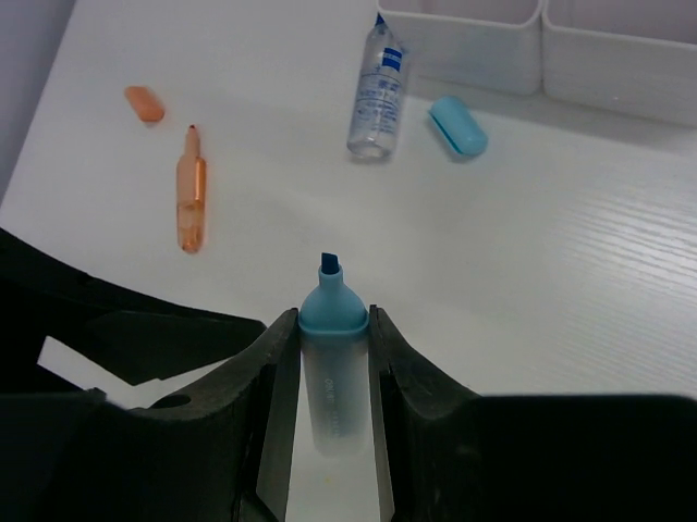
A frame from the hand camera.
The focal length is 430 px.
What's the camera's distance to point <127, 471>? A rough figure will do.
4 cm from the camera.
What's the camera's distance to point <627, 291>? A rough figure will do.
23 cm from the camera.
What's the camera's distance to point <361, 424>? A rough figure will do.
17 cm from the camera.
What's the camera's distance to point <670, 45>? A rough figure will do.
18 cm from the camera.
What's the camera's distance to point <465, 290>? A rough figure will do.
27 cm from the camera.
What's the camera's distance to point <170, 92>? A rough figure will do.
42 cm from the camera.
